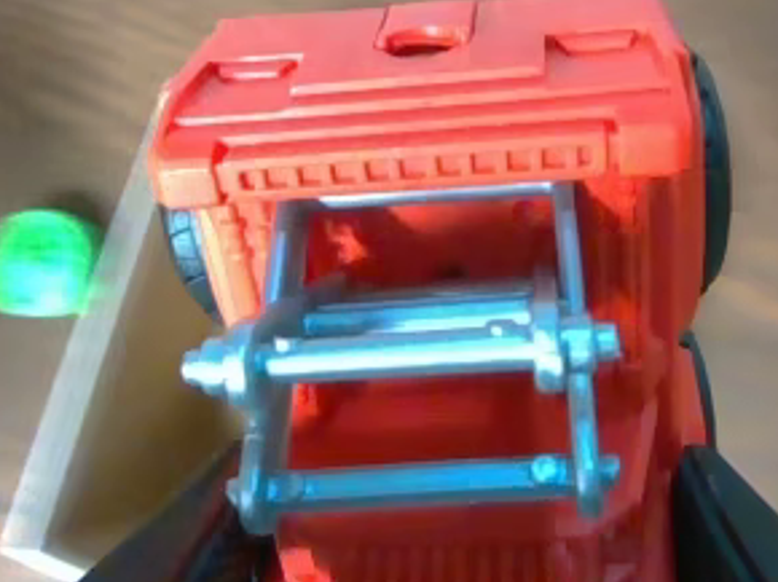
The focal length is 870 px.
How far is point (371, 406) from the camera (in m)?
0.080
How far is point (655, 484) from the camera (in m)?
0.082
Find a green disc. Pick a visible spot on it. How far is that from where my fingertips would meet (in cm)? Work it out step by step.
Where the fingertips would meet: at (459, 517), depth ≈ 9.5 cm
Green disc: at (36, 245), depth ≈ 42.0 cm
Ahead = object depth − fingertip depth = 42.0 − 9.5 = 32.5 cm
Right of the fingertips ≈ -20.6 cm
Down from the fingertips ≈ -1.2 cm
Distance = √(ahead² + right² + down²) = √(32.5² + (-20.6)² + (-1.2)²) = 38.5 cm
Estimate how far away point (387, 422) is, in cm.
7.9
